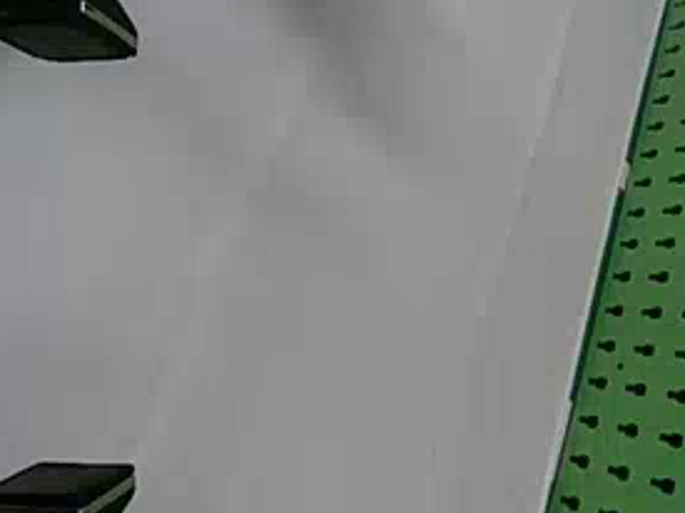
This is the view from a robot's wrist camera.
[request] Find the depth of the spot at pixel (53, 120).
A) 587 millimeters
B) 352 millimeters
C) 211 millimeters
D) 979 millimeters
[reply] B) 352 millimeters
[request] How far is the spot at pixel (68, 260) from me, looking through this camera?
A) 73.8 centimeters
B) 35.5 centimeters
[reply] B) 35.5 centimeters
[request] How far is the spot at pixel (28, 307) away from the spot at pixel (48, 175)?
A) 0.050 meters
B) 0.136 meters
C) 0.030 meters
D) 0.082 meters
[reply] D) 0.082 meters
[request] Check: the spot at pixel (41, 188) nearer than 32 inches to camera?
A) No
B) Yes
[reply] B) Yes
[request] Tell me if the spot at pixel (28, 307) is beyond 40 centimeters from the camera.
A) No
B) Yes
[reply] A) No
